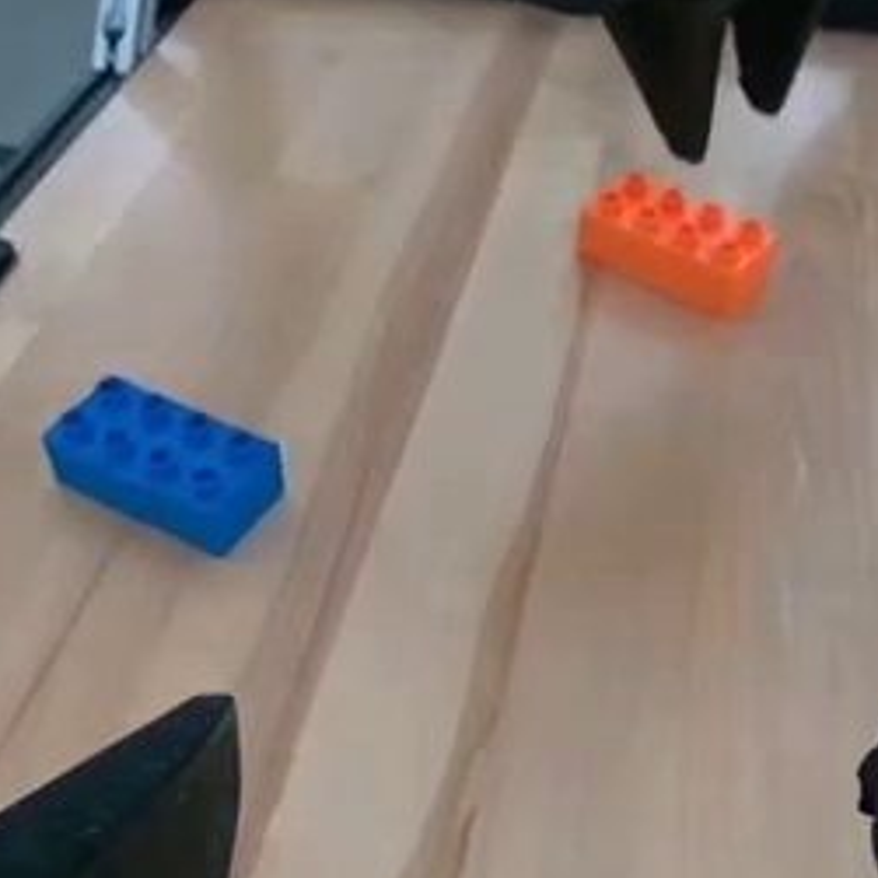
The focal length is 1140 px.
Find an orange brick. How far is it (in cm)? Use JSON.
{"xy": [690, 246], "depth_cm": 37.6}
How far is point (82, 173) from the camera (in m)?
0.451
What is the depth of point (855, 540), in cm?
31.6
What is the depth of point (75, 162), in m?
0.457
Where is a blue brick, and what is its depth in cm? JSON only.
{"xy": [155, 456], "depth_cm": 31.5}
